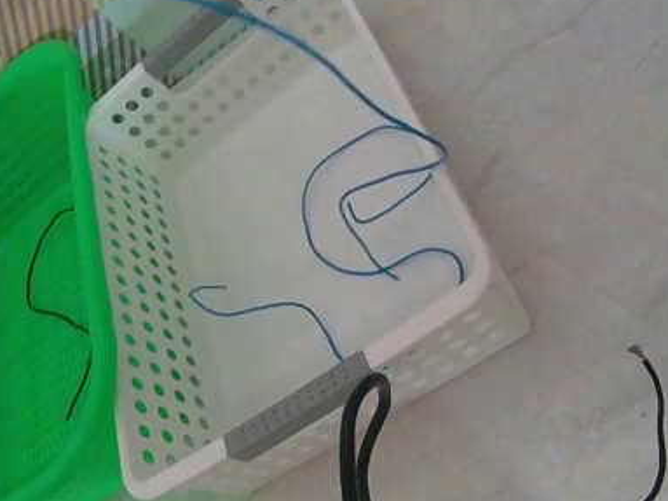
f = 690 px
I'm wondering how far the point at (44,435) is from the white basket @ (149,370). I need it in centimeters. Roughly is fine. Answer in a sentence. A straight line from the white basket @ (149,370) to the point at (44,435) would be 18 cm long.
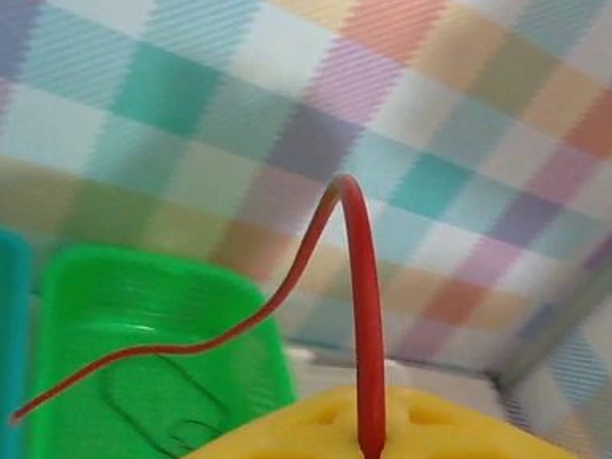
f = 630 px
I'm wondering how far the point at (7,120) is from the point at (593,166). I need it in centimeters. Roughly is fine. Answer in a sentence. A straight line from the point at (593,166) to the point at (7,120) would be 72 cm long.
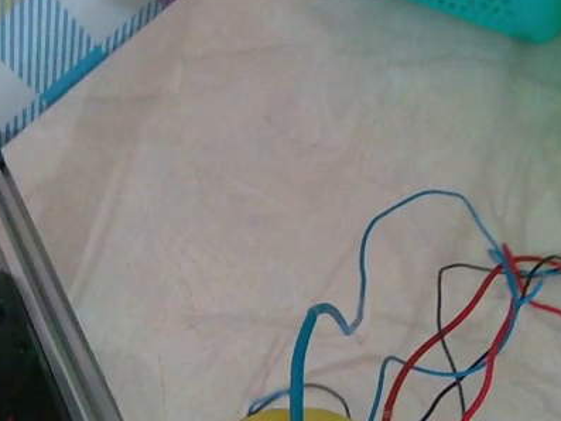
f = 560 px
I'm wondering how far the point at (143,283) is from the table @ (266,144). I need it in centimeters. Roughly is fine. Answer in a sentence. A straight line from the table @ (266,144) to the point at (143,283) would be 14 cm long.
